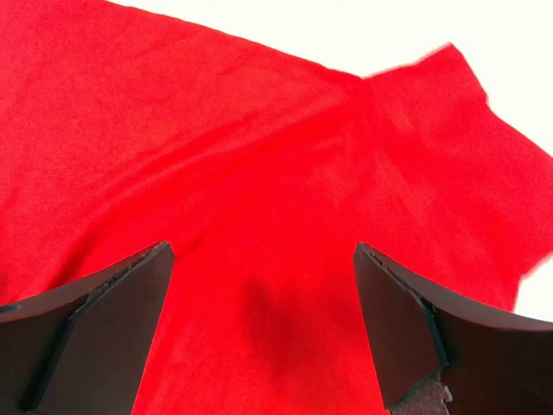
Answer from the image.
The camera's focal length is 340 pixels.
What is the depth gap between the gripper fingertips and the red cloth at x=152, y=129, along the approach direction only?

16 cm

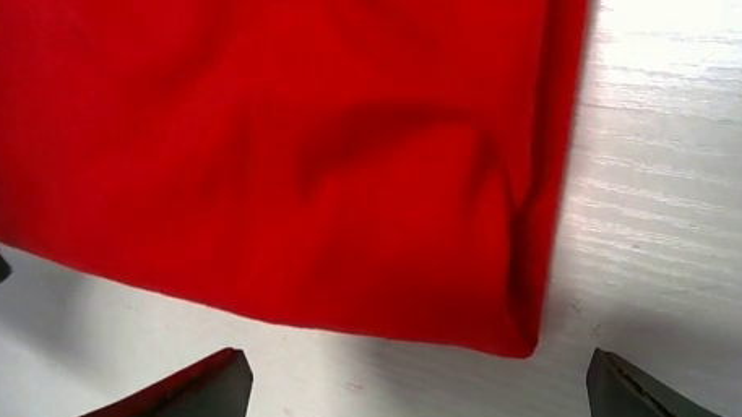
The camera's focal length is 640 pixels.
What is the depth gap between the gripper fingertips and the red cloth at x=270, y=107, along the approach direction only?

6 cm

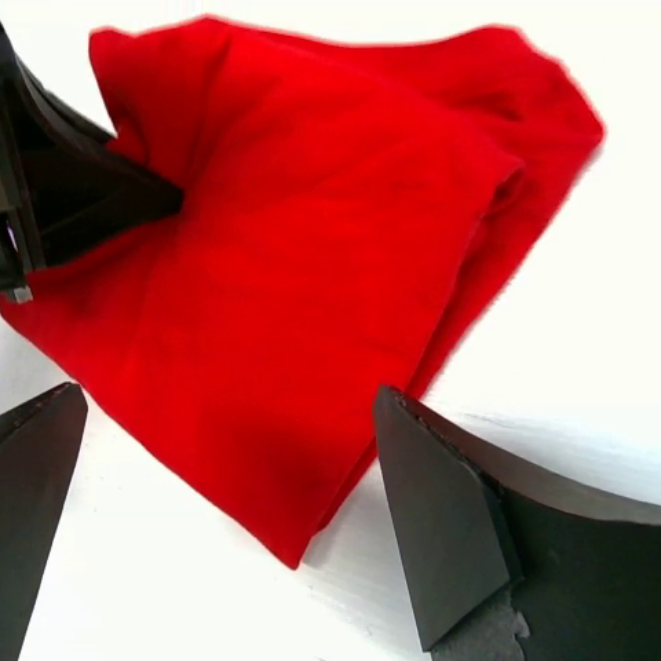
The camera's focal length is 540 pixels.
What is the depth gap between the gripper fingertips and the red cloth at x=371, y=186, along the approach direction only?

12 cm

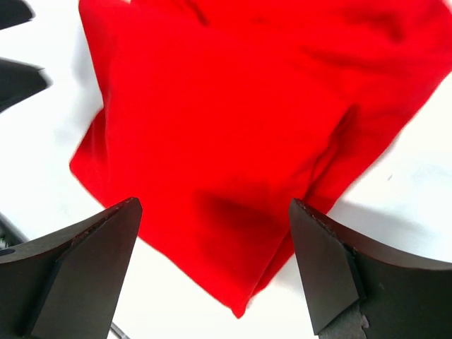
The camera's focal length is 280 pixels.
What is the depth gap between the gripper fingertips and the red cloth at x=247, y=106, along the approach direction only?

6 cm

